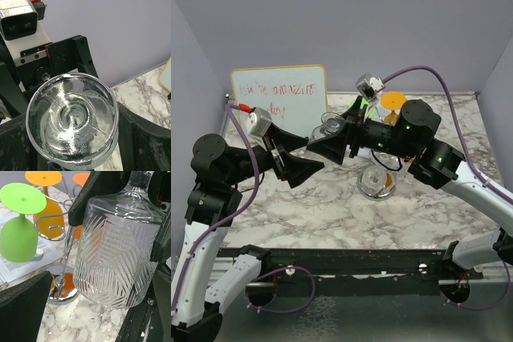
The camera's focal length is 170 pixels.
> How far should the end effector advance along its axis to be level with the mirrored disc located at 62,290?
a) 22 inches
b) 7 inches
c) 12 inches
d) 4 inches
b)
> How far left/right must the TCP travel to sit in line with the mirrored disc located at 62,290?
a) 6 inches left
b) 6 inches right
a)
